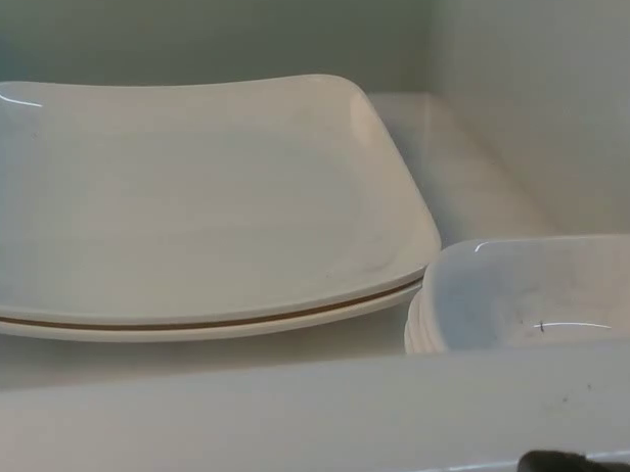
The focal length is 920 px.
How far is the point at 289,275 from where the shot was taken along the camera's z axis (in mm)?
409

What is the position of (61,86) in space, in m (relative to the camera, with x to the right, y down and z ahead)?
(-0.151, -0.089, 0.545)

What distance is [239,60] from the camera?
1.964ft

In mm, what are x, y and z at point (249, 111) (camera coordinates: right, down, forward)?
(-39, -73, 548)

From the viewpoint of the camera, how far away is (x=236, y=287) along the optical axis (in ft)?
1.307

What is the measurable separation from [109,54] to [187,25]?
0.172 feet

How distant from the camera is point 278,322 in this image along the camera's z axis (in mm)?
369

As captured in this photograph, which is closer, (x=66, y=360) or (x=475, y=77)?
(x=66, y=360)

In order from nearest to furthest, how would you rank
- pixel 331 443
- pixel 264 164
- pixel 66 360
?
1. pixel 331 443
2. pixel 66 360
3. pixel 264 164

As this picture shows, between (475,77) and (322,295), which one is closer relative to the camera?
(322,295)

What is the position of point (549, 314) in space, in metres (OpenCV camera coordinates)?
(0.089, 0.030, 0.361)

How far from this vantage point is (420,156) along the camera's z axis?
0.549 meters

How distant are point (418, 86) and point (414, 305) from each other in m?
0.324

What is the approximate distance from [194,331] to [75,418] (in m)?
0.220

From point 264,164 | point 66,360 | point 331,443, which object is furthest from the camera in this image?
point 264,164

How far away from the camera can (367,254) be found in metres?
0.422

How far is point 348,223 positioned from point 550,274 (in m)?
0.114

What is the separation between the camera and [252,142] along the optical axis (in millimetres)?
518

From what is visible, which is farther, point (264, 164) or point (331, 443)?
point (264, 164)

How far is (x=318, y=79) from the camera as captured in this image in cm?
57.6

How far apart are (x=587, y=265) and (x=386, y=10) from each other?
28.3 centimetres

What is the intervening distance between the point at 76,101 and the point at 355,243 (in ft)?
0.681

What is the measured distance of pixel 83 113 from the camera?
1.732 ft
